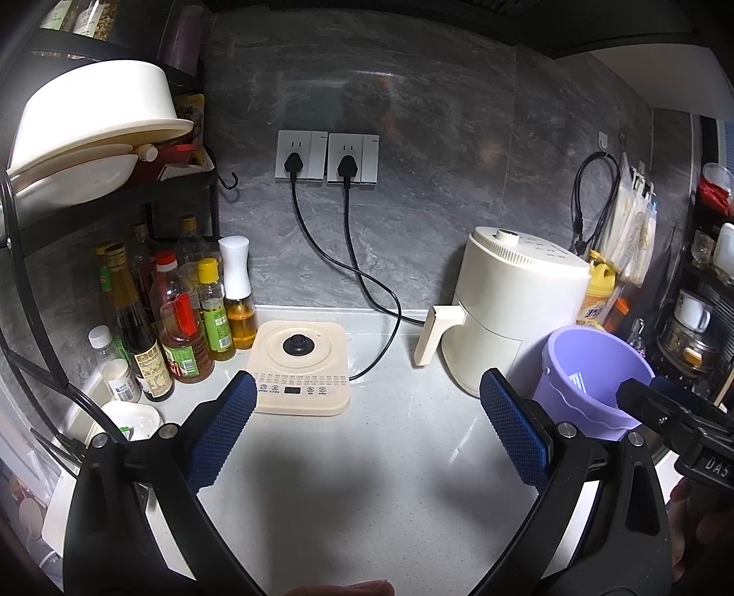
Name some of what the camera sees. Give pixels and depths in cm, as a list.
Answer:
- white air fryer [509,312]: 35.7 cm

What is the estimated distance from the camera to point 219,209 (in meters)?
0.455

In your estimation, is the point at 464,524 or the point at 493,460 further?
the point at 493,460

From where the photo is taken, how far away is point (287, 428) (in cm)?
35.5

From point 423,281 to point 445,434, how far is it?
12.07 inches

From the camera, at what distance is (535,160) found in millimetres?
462

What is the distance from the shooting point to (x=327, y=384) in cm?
40.9

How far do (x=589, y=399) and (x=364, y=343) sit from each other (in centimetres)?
41.7

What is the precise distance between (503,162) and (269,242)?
47.7cm

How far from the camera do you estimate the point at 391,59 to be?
14.27 inches

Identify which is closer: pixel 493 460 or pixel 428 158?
pixel 493 460

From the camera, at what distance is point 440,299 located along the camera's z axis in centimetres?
59.0

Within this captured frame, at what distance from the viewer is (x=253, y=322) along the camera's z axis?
1.646 feet

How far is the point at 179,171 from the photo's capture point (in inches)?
10.78

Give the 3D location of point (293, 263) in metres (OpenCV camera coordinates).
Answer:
(-0.137, -0.059, 0.520)

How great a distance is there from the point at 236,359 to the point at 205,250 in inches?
8.05

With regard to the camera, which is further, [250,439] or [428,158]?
[428,158]

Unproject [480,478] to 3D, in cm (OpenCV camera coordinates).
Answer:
(15.3, 24.6, 29.5)
